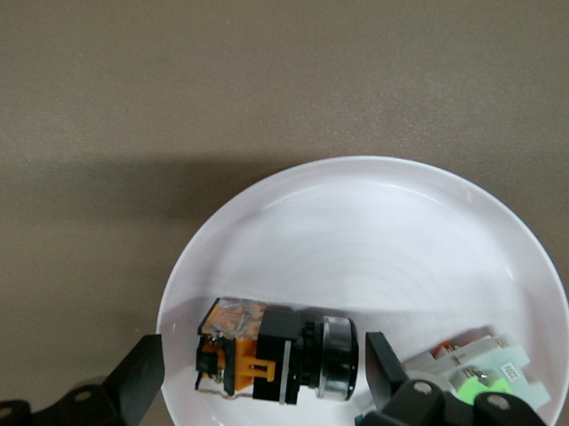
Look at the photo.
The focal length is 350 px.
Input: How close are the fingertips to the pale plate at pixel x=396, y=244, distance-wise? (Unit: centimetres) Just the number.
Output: 7.7
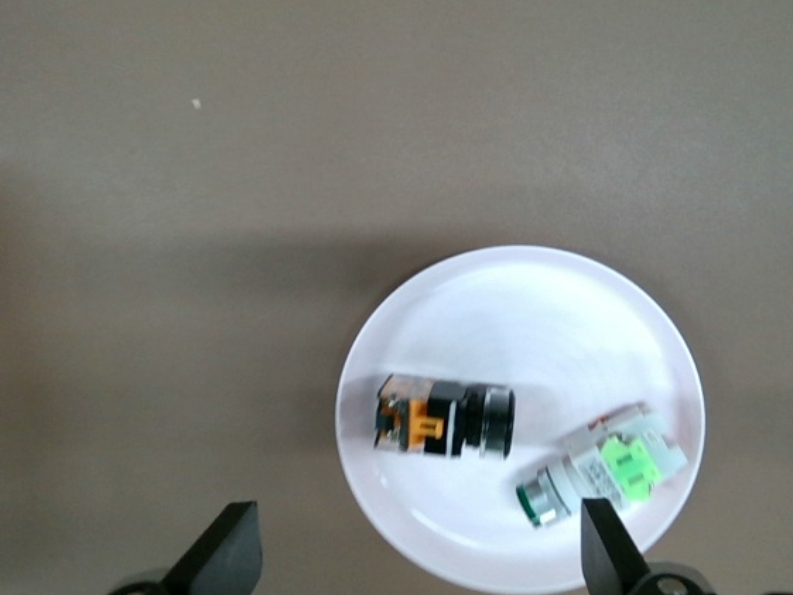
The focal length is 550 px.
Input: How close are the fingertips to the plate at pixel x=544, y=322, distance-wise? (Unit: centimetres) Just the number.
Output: 13.8
